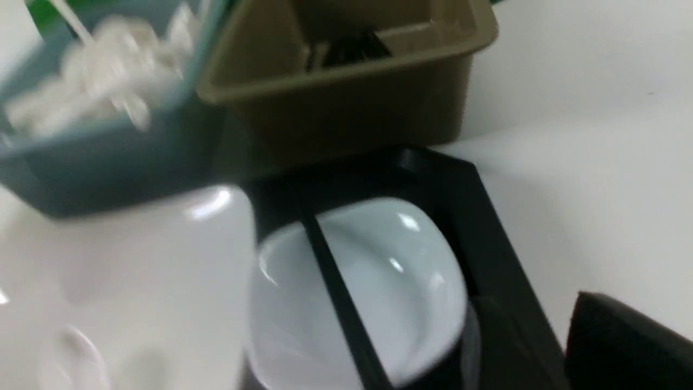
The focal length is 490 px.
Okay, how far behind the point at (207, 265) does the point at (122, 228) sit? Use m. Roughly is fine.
approximately 0.06 m
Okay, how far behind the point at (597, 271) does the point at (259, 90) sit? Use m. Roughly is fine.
approximately 0.06 m
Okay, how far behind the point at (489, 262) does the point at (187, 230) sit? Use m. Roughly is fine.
approximately 0.10 m
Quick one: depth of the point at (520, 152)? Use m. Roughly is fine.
approximately 0.41 m
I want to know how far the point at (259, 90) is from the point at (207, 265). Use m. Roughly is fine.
approximately 0.13 m
